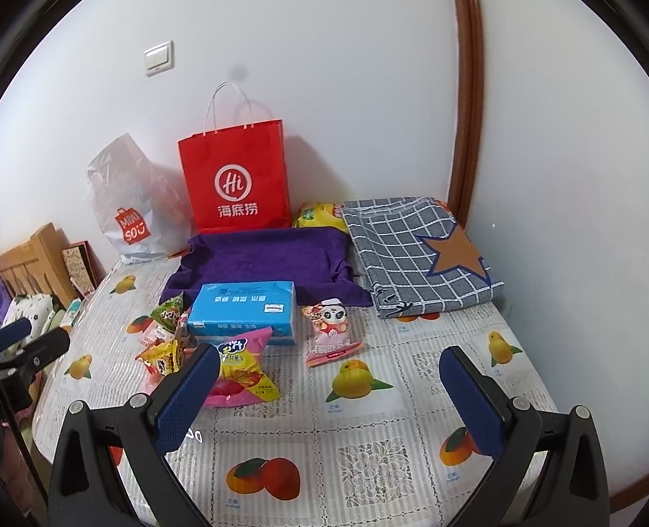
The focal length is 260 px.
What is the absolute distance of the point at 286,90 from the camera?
1.682 feet

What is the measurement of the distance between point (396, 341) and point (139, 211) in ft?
1.929

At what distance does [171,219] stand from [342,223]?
16.18 inches

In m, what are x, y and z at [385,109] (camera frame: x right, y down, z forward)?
(0.150, -0.389, 0.553)

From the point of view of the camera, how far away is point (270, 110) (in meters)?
0.538

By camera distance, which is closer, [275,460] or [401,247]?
[275,460]

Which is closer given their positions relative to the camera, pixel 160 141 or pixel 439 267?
pixel 439 267

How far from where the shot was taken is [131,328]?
37.4cm

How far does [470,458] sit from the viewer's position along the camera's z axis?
200 mm

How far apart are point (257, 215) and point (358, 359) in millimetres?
383

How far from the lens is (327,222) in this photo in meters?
0.598

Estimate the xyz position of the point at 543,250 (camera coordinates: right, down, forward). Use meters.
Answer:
(0.440, -0.031, 0.380)

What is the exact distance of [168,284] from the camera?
422 mm

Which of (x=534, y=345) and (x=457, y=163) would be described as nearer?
(x=534, y=345)

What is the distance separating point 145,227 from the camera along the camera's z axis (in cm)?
49.6

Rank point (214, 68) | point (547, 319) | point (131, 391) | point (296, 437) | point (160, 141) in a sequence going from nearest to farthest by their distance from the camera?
point (296, 437), point (131, 391), point (547, 319), point (214, 68), point (160, 141)

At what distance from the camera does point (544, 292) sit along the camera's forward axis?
1.254 ft

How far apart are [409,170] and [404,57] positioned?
0.319 metres

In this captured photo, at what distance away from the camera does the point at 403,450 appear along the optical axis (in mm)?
226

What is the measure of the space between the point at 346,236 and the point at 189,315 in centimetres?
37.0

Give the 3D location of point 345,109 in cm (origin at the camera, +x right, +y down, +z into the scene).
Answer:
(5.0, -37.9, 55.1)

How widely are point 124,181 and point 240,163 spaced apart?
0.267 m

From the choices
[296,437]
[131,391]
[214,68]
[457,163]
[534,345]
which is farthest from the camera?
[457,163]
